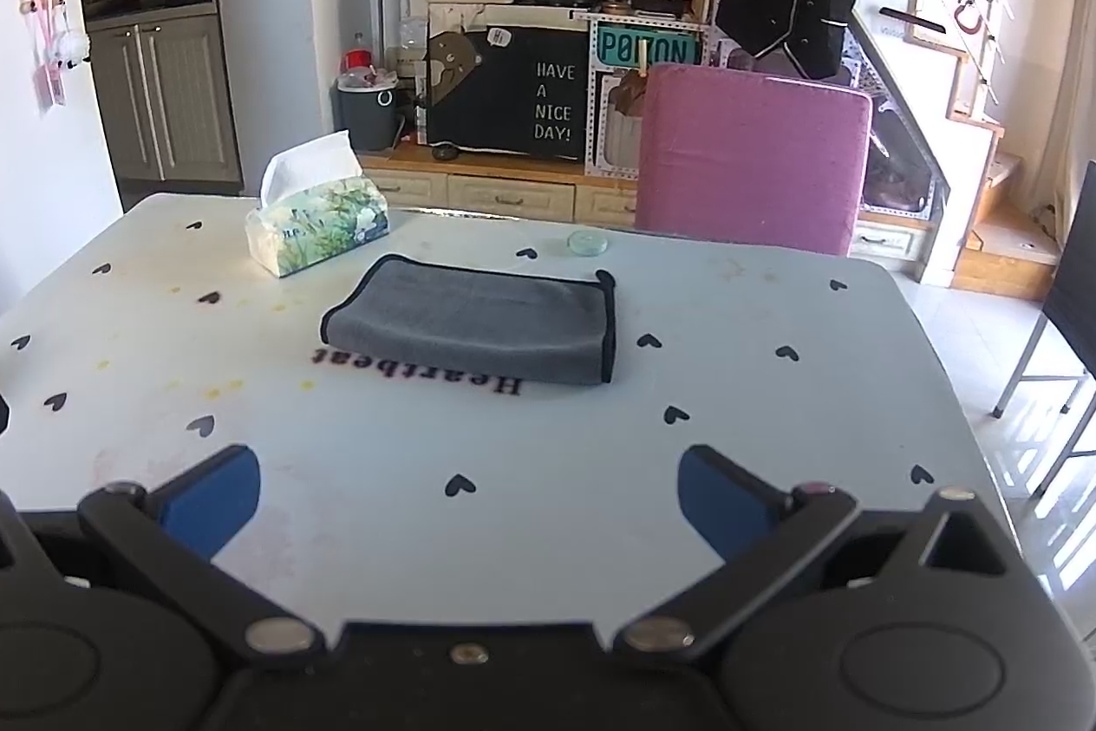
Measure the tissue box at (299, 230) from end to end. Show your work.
Physical size ≈ 19.1 cm
Edges: (249, 250), (383, 198)
Size in the image = sqrt((383 - 249)^2 + (250 - 198)^2) = 144 px
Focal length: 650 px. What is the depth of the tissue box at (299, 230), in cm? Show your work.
Distance from the camera = focal length * physical size / size in the image = 650 * 19.1 / 144 = 86.2 cm
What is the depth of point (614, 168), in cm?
228.3
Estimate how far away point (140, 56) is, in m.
2.46
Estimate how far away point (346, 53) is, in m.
2.51
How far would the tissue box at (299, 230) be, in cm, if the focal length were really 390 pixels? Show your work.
Distance from the camera = focal length * physical size / size in the image = 390 * 19.1 / 144 = 51.7 cm
